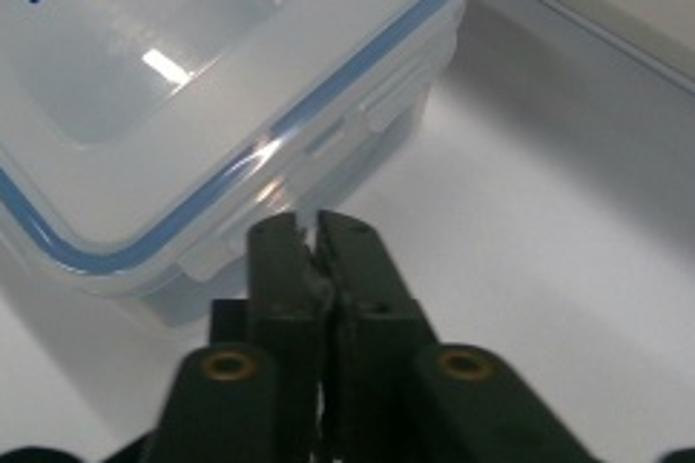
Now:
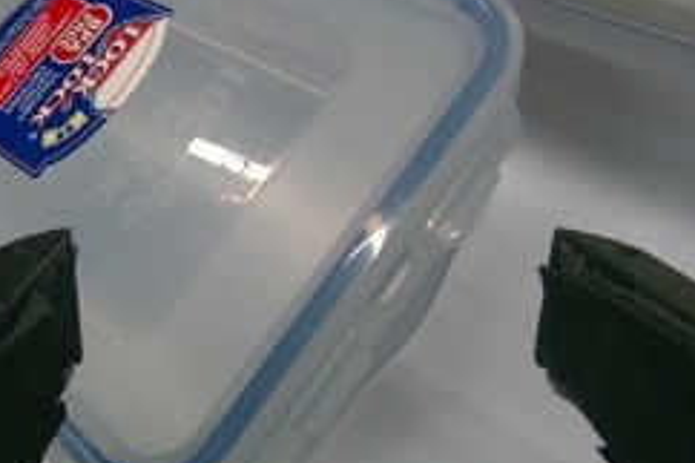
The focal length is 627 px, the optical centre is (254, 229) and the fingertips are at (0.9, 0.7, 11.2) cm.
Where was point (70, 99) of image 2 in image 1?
out of view
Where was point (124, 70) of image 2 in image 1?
out of view
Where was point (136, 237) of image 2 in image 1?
[113, 68]
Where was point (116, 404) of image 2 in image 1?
[68, 197]
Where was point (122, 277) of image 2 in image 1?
[94, 98]
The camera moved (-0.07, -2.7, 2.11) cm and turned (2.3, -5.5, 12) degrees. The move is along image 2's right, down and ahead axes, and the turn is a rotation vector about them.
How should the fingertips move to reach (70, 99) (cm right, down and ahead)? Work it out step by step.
Same point in image 1: out of view, so can't triangulate
Depth ≈ 14.5 cm
Right of the camera = (x − centre x) × depth / focal length = (70 − 254) × 14.5 / 627 = -4.3 cm
Down from the camera = (y − centre y) × depth / focal length = (99 − 229) × 14.5 / 627 = -3.0 cm
From the fingertips = (right, down, depth) − fingertips = (-4.3, -3.0, 14.5) − (0.9, 0.7, 11.2) = (-5.2, -3.7, 3.3) cm
Between the fingers? no
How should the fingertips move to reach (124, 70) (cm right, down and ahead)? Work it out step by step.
Same point in image 1: out of view, so can't triangulate
Depth ≈ 14.3 cm
Right of the camera = (x − centre x) × depth / focal length = (124 − 254) × 14.3 / 627 = -3.0 cm
Down from the camera = (y − centre y) × depth / focal length = (70 − 229) × 14.3 / 627 = -3.6 cm
From the fingertips = (right, down, depth) − fingertips = (-3.0, -3.6, 14.3) − (0.9, 0.7, 11.2) = (-3.9, -4.3, 3.1) cm
Between the fingers? no
